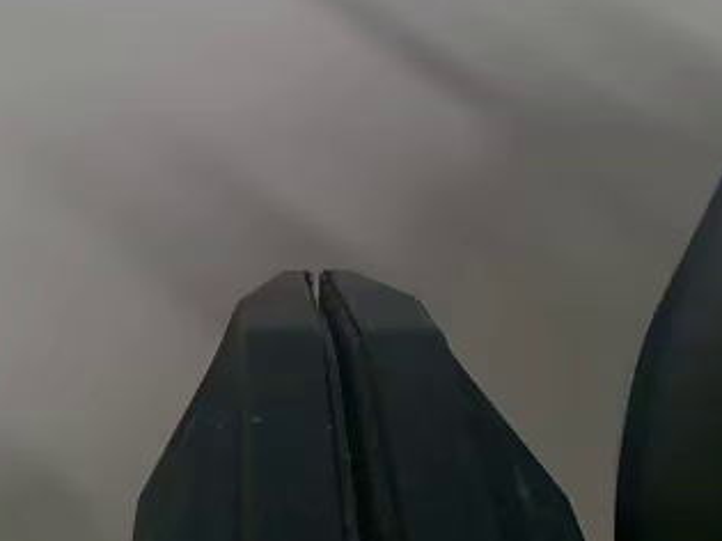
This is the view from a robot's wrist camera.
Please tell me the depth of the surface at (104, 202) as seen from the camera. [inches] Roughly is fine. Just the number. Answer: 6
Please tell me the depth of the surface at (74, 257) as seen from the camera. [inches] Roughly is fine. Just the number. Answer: 6
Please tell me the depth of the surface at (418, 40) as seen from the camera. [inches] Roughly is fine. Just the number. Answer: 9
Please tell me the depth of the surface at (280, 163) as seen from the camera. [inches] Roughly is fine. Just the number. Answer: 7
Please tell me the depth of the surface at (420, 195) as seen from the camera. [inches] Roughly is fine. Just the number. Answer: 7
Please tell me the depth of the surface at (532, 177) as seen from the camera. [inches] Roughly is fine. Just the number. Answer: 8
